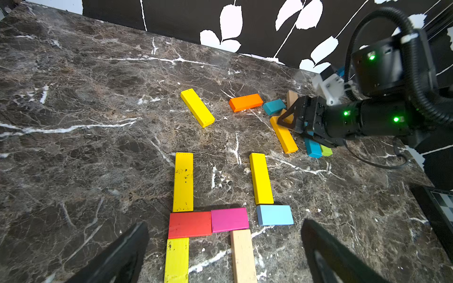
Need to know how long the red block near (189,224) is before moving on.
2.3 inches.
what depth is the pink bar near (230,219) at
9.7 inches.
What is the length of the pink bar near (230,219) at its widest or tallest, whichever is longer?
2.3 inches.
